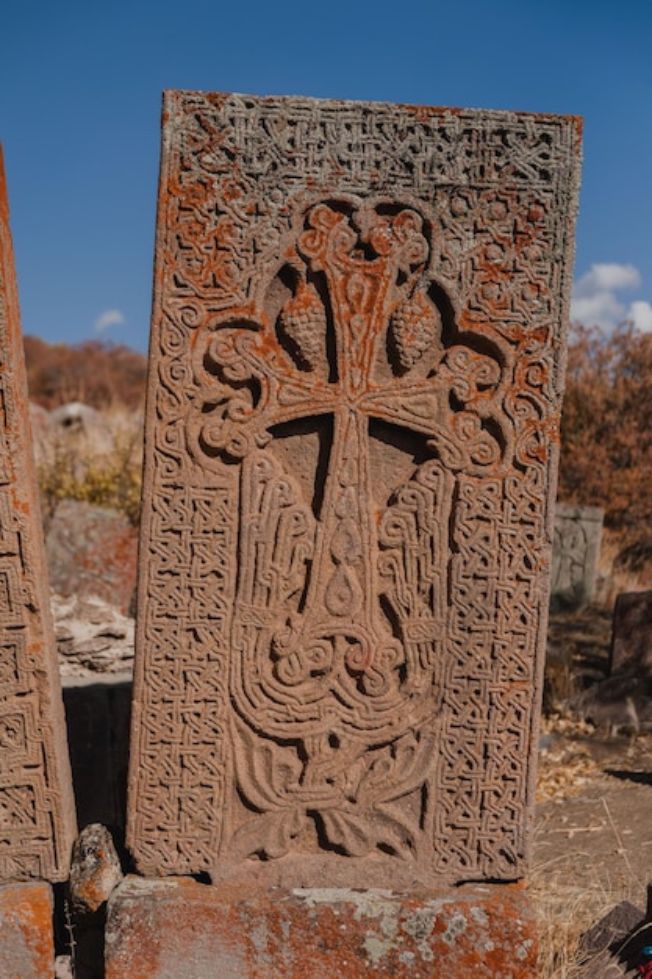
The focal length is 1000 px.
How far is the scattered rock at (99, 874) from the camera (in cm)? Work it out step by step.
Endpoints: (94, 823), (94, 913)
Real size ~ 24.5 cm
Apparent size = 913 - 823 = 90 px
Distance = focal length * real size / apparent size = 1000 * 24.5 / 90 = 272.2 cm
